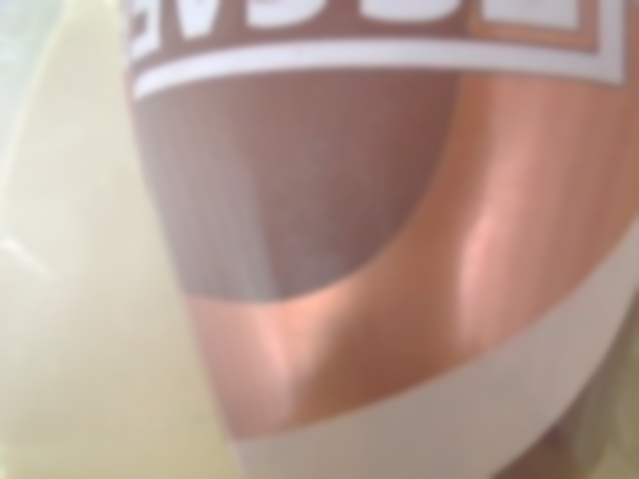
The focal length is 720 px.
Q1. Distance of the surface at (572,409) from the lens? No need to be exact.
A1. 6 cm

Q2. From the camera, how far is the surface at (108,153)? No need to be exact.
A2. 20 cm

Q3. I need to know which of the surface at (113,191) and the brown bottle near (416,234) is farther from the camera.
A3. the surface at (113,191)

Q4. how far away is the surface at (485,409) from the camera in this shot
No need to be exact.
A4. 6 cm

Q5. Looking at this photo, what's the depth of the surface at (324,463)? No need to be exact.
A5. 6 cm

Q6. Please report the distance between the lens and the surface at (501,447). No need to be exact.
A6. 6 cm

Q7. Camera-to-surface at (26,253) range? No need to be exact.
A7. 18 cm

